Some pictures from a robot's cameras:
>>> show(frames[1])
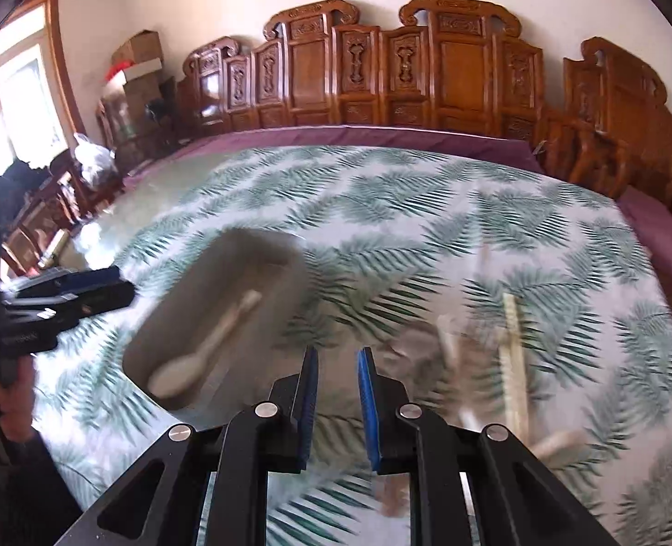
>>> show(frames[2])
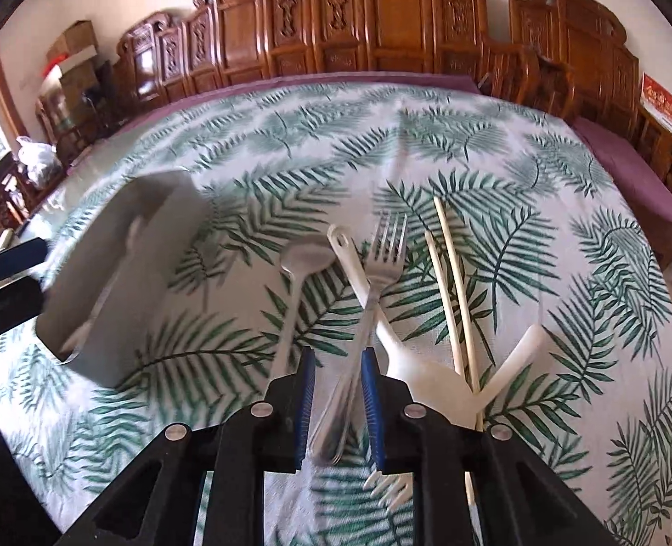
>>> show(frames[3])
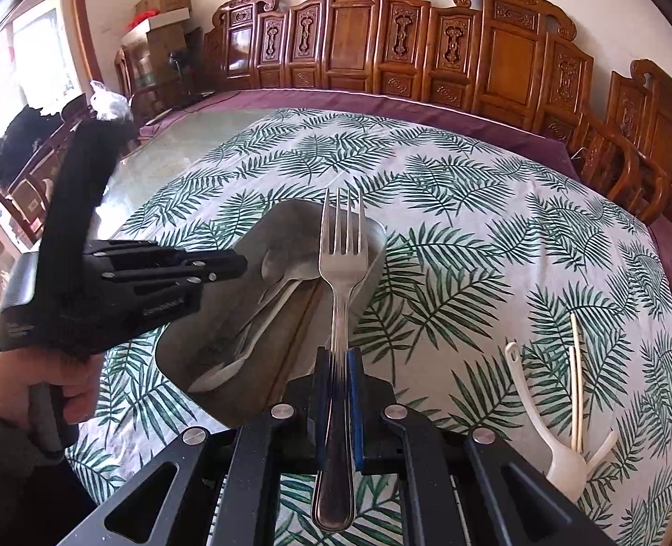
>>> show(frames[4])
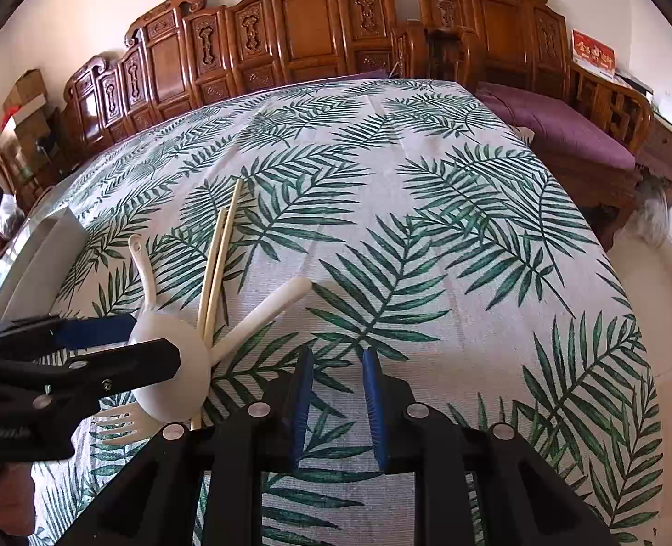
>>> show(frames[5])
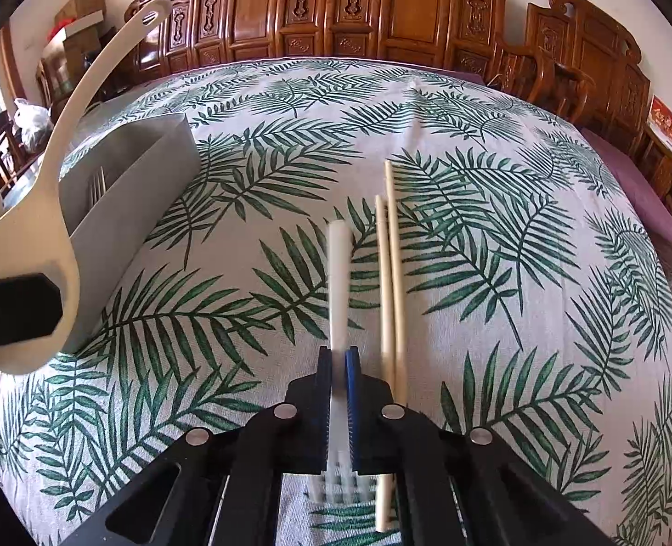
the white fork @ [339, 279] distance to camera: 15 cm.
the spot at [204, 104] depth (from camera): 34 cm.
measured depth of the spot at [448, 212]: 19 cm.
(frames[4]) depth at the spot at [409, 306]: 14 cm.
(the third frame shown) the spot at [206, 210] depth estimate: 38 cm.
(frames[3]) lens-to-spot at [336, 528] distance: 7 cm.
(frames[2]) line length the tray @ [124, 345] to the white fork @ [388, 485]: 21 cm.
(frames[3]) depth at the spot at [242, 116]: 65 cm.
